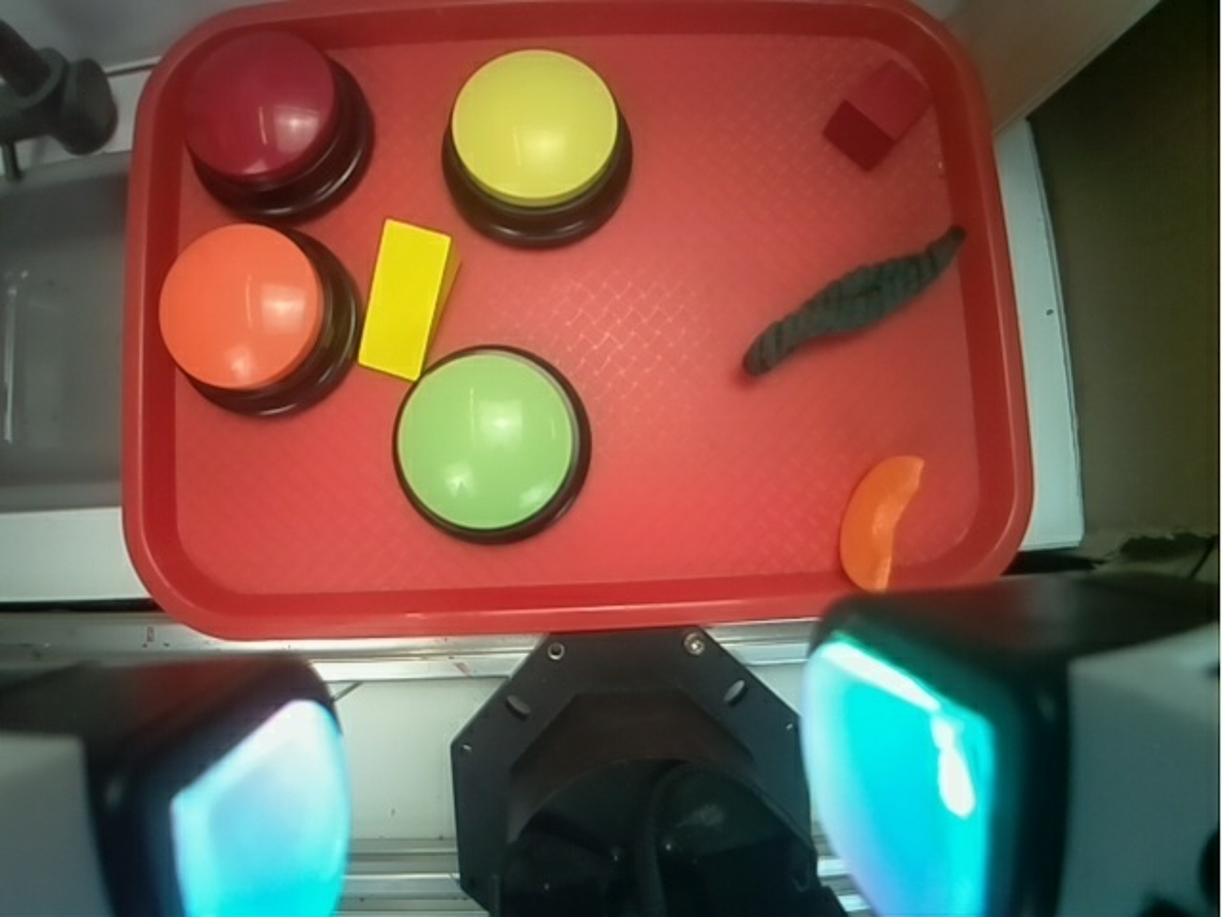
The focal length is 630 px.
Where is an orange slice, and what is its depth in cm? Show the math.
Location: (881, 520)
Endpoints: (855, 583), (895, 458)
Apparent size = √((895 - 855)² + (583 - 458)²) = 131 px
Physical size ≈ 6.1 cm
Depth = focal length · physical size / apparent size = 630 · 6.1 / 131 = 29.3 cm
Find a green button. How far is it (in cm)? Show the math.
Location: (487, 440)
Endpoints: (491, 348), (491, 541)
Apparent size = 541 - 348 = 193 px
Physical size ≈ 8.1 cm
Depth = focal length · physical size / apparent size = 630 · 8.1 / 193 = 26.4 cm
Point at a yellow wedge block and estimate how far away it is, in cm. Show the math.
Location: (409, 297)
Endpoints: (387, 374), (424, 229)
Apparent size = √((424 - 387)² + (374 - 229)²) = 150 px
Physical size ≈ 6.8 cm
Depth = focal length · physical size / apparent size = 630 · 6.8 / 150 = 28.6 cm
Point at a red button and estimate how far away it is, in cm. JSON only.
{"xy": [268, 111], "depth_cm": 27.2}
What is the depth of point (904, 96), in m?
0.290
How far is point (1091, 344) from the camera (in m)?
0.293
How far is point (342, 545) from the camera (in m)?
0.292
